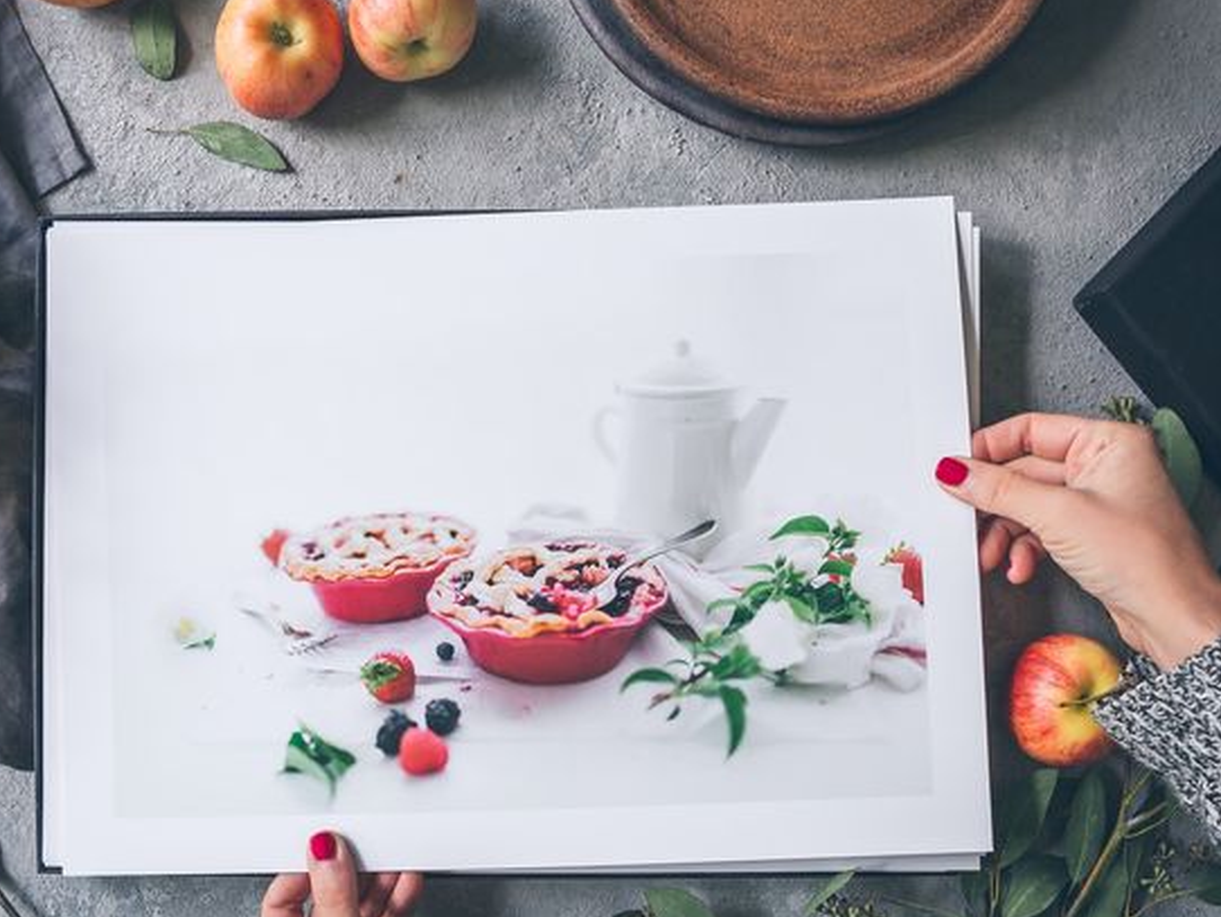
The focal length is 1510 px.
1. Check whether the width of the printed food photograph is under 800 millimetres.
Yes
